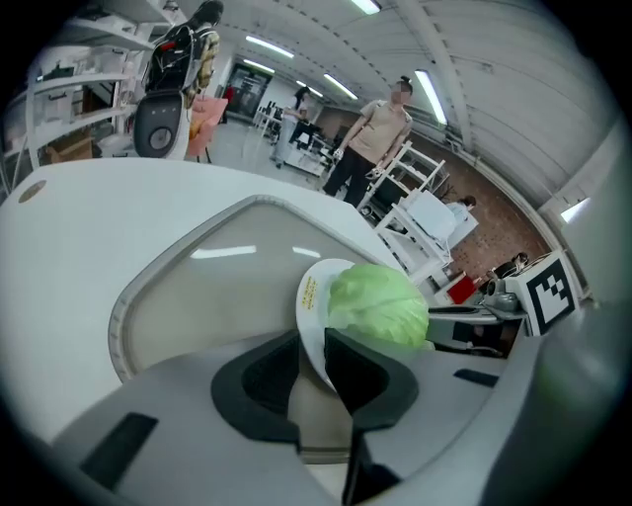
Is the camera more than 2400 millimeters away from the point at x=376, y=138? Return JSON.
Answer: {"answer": false}
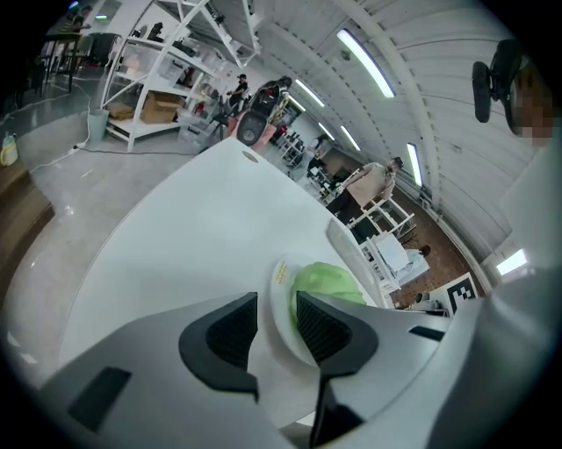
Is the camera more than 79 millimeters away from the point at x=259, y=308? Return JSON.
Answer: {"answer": true}
